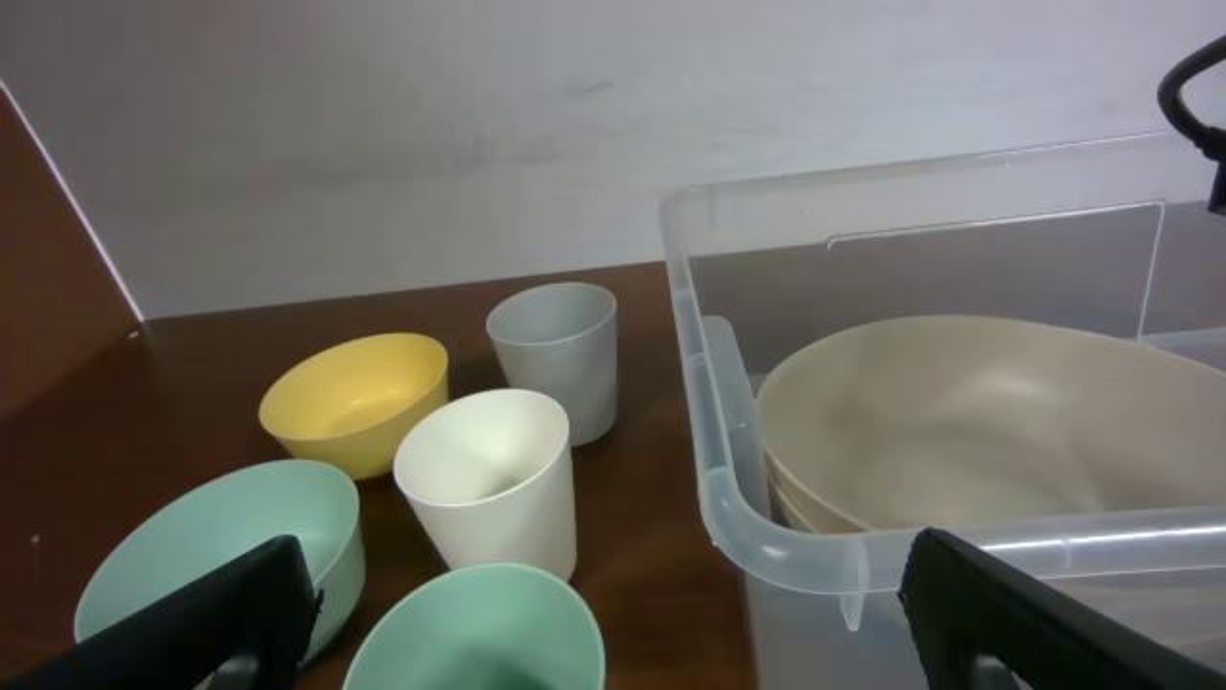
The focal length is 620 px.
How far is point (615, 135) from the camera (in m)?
0.565
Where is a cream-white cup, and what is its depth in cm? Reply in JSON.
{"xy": [483, 457], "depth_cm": 30.9}
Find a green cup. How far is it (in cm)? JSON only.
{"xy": [491, 631], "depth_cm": 21.5}
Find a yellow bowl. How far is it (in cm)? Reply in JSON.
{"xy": [341, 409], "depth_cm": 44.4}
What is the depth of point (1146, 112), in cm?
54.9
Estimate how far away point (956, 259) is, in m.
0.360
